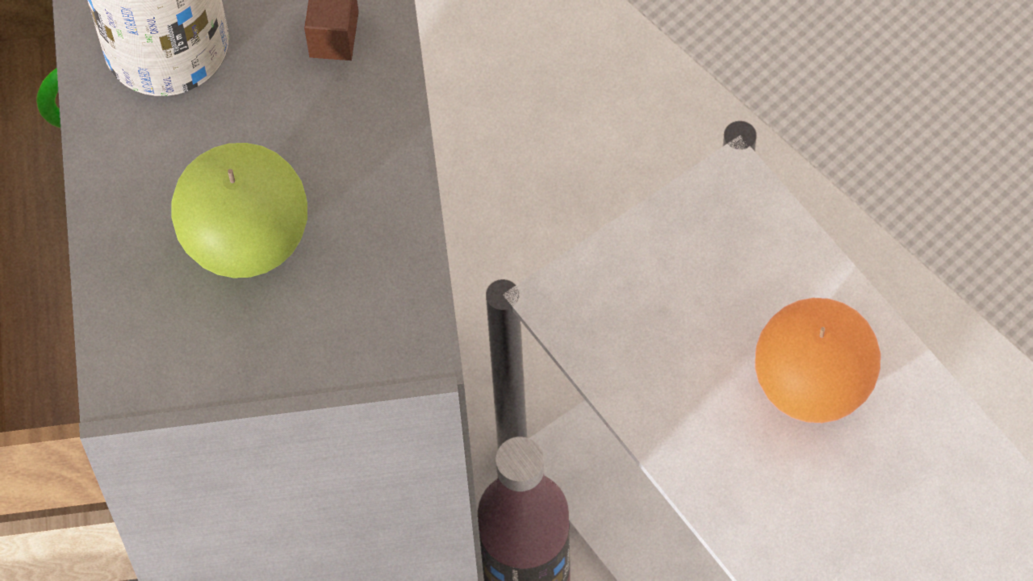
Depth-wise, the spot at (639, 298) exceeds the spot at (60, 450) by 36cm.
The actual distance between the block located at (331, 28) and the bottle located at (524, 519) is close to 48cm.
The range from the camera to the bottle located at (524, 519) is 187cm.
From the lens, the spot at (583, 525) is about 205cm away.
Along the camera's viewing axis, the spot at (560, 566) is 195cm out.
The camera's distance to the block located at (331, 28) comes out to 150cm.
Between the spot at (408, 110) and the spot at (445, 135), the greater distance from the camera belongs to the spot at (445, 135).
